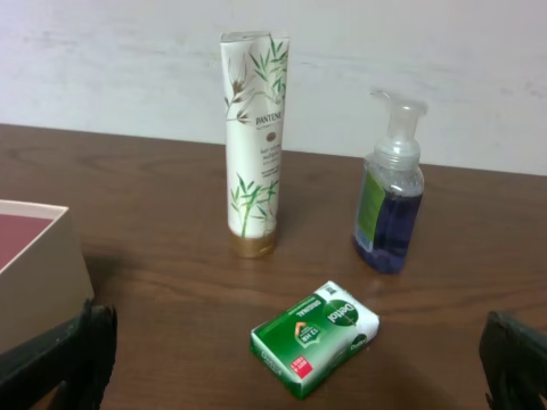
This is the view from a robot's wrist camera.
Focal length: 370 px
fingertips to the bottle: 0.25 meters.
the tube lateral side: Left.
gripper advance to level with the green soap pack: 0.13 meters.
